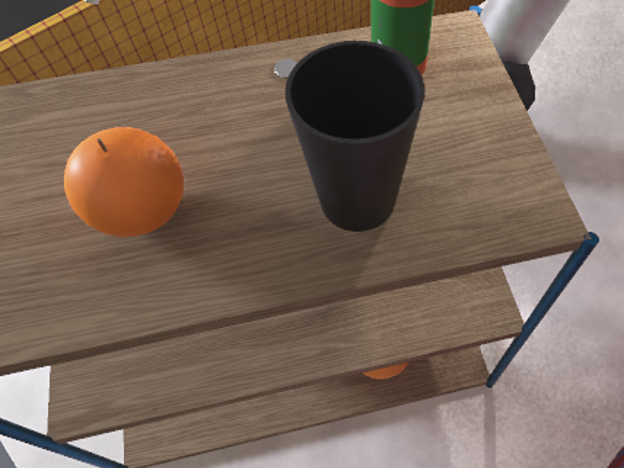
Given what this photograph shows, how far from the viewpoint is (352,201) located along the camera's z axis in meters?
0.35

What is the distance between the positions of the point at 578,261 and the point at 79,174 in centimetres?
34.3

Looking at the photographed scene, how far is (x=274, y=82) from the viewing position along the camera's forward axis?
0.47 metres

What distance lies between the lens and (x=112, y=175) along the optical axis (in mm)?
353

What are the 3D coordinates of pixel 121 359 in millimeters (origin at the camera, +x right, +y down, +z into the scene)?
(-180, 120, 554)

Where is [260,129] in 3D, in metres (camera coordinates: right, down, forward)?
(-0.040, -0.083, 0.447)

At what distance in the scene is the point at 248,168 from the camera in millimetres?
428

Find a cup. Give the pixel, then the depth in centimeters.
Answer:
(356, 108), 36.7 centimeters

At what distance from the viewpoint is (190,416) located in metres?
0.70

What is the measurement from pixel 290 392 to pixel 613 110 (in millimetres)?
707

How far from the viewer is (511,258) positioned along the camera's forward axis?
0.38m

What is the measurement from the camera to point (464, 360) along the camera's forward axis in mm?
702

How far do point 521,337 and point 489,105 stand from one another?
23.8cm

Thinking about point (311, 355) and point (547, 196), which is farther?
point (311, 355)

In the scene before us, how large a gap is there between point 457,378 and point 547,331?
147 millimetres

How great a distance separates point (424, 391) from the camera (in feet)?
2.26
